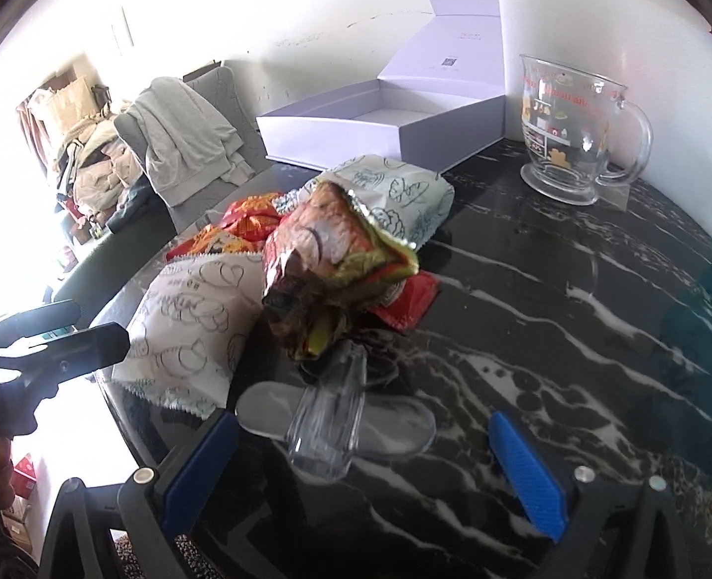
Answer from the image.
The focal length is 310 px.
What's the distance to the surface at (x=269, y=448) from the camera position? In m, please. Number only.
0.119
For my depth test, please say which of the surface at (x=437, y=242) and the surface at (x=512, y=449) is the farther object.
surface at (x=437, y=242)
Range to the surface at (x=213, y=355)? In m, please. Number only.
0.123
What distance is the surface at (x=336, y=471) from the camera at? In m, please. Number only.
0.108
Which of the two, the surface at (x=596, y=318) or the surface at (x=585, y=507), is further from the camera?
surface at (x=596, y=318)
